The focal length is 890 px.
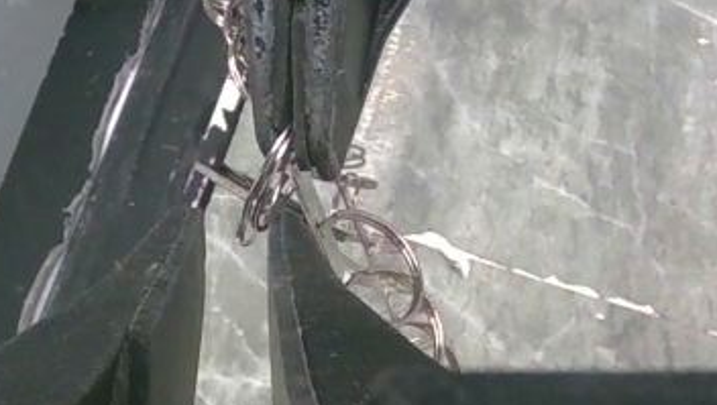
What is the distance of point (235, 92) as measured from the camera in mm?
461

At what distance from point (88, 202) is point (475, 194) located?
0.202 meters

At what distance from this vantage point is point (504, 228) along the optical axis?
418mm

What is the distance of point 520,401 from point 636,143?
1.305ft

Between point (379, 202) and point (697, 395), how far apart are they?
398 millimetres

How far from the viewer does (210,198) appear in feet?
1.478

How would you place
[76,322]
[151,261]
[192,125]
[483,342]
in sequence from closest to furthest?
[76,322], [151,261], [483,342], [192,125]

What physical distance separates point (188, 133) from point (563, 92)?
0.190 metres

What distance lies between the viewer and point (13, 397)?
7.1 cm

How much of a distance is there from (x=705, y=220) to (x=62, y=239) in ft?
1.025

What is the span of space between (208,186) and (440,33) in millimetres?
141

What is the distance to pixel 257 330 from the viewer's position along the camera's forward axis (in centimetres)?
43.4

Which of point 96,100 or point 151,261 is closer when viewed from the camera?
point 151,261

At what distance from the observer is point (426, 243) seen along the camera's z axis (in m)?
0.424

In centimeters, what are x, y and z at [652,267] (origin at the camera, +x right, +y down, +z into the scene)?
(12.6, 2.7, 40.2)

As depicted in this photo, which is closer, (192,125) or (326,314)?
(326,314)

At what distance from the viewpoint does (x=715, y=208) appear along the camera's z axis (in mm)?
400

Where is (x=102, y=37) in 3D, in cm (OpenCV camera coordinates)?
(-14.4, -9.3, 47.9)

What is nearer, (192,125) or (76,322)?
(76,322)

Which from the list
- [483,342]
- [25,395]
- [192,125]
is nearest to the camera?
[25,395]

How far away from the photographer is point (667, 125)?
0.411 metres

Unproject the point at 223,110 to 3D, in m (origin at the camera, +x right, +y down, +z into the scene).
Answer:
(-0.072, -0.048, 0.459)

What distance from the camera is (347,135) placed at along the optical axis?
141 millimetres
